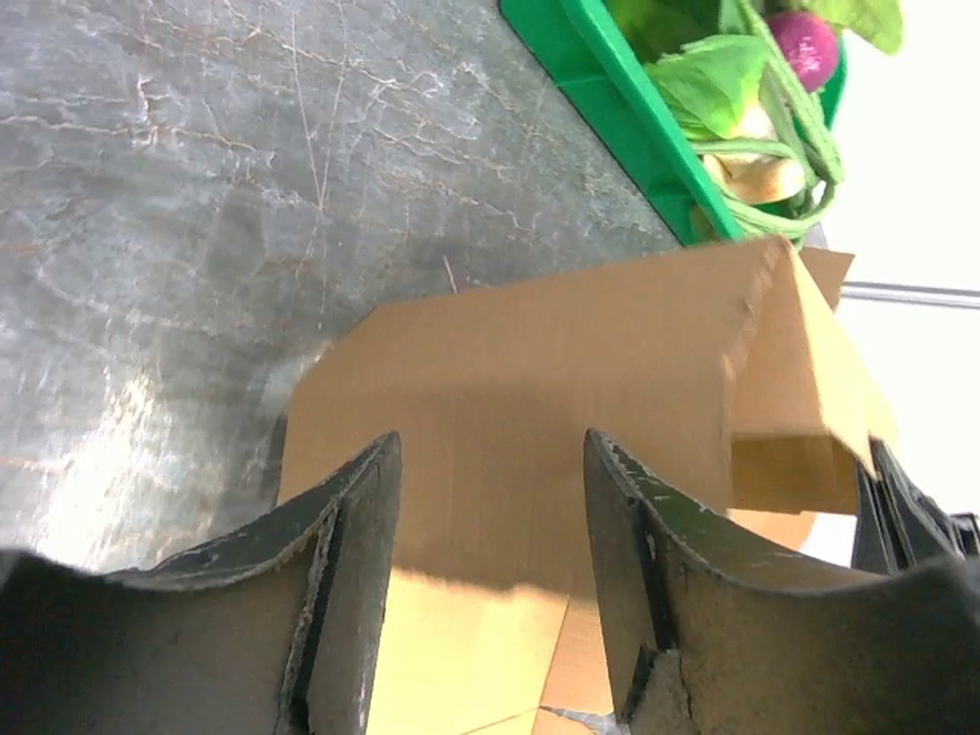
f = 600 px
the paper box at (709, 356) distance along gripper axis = 1.9cm
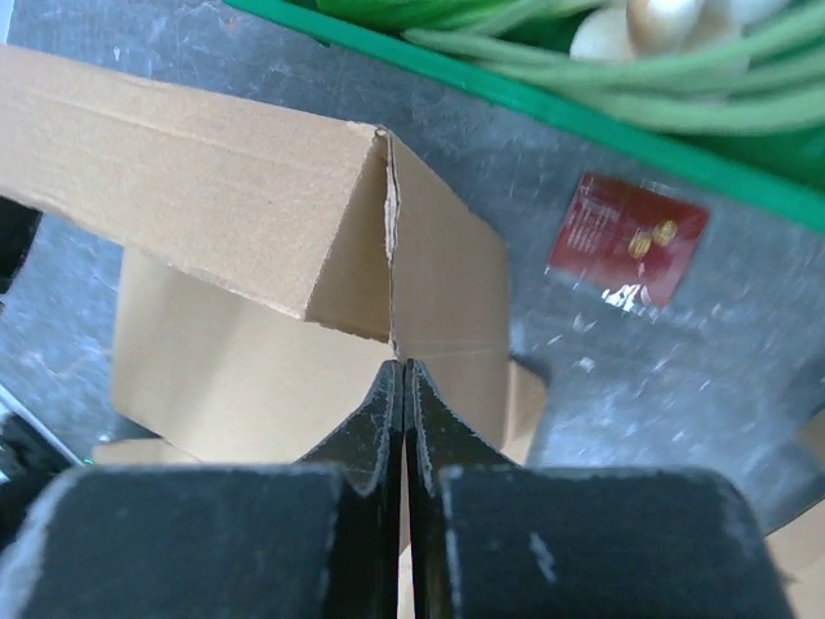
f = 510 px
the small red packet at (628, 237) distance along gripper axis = 13.0cm
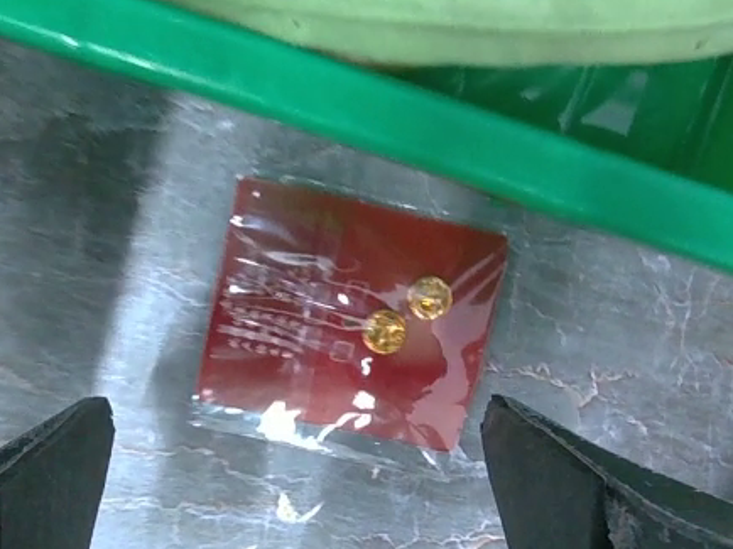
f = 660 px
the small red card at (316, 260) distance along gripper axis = 3.9cm
